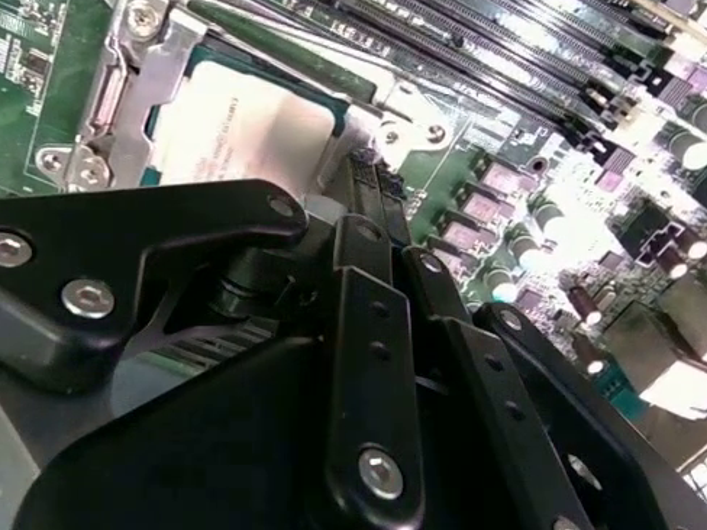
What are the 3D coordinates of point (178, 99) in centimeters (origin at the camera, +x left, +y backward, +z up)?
(4.5, -14.3, 4.3)

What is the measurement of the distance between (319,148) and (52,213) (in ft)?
0.279

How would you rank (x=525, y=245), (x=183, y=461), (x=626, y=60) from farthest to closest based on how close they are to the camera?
(x=525, y=245)
(x=626, y=60)
(x=183, y=461)

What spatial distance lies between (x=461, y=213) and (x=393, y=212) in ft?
0.128

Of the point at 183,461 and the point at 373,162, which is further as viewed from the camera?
the point at 373,162

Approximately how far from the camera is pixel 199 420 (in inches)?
2.65

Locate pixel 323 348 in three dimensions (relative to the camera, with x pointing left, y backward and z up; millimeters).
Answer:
(4, -85, -12)

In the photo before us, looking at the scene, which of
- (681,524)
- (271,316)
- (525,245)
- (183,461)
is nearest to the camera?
(183,461)

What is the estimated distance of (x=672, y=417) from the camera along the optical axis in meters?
0.196

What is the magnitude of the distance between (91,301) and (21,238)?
1.4 centimetres

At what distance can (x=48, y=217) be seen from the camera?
3.04 inches

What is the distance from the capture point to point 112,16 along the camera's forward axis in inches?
5.27

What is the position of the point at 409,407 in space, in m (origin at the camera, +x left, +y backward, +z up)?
(-0.007, -0.076, -0.018)

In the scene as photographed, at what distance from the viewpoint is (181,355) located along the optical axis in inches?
7.87

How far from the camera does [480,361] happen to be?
9.2cm

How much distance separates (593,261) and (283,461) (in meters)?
0.147

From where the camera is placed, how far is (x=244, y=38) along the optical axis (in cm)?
14.0

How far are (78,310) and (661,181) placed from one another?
0.164 metres

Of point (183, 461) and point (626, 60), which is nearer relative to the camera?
point (183, 461)

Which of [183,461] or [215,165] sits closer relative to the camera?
[183,461]

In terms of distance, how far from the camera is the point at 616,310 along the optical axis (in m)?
0.198

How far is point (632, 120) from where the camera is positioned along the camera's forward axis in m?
0.144
